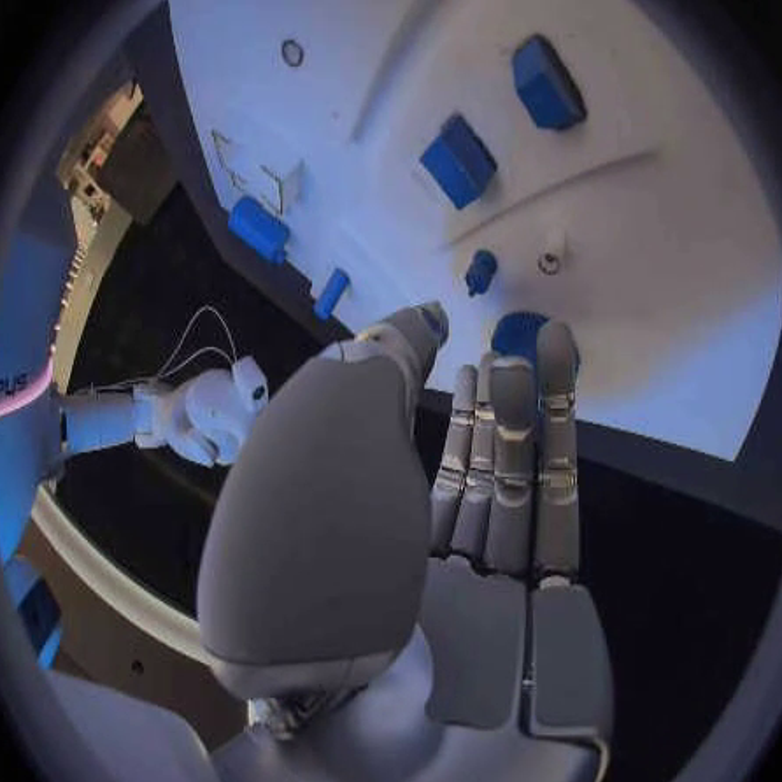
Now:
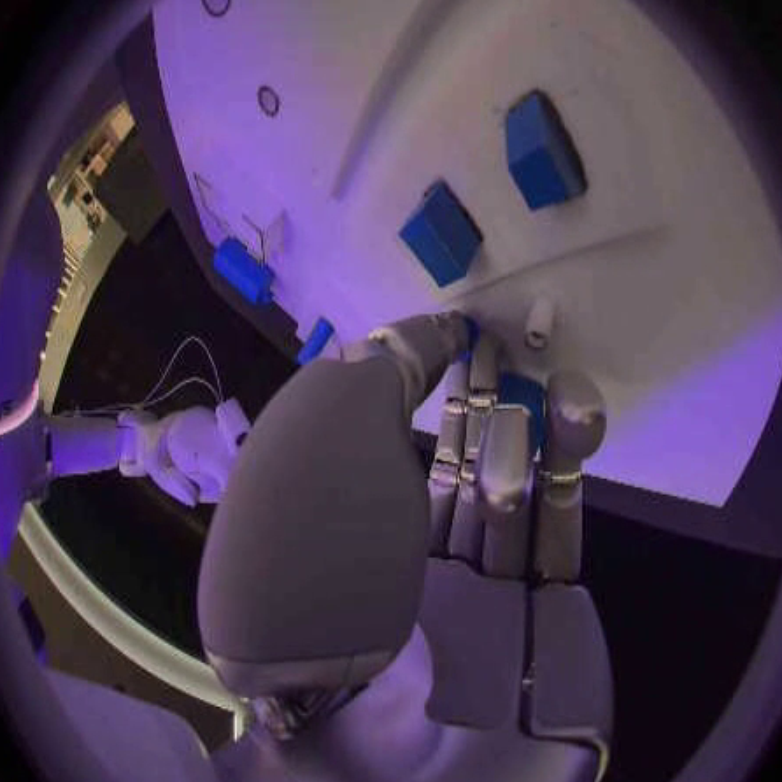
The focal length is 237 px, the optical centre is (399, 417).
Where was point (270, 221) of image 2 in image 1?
[289, 171]
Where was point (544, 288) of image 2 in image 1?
[555, 213]
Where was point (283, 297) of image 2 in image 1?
[297, 254]
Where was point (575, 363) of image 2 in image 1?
[588, 291]
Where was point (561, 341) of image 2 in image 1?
[573, 267]
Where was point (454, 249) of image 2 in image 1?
[471, 170]
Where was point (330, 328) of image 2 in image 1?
[346, 279]
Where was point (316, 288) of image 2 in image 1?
[333, 237]
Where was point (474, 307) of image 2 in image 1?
[489, 238]
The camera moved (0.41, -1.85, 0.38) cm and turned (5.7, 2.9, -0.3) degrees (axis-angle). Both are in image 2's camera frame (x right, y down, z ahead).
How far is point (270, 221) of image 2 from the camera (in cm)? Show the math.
Same point in image 1: (289, 171)
Lens distortion: too large to triangulate
Estimated depth: about 12.2 cm
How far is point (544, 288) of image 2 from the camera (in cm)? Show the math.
Same point in image 1: (555, 213)
Lens distortion: too large to triangulate
Estimated depth: about 7.5 cm
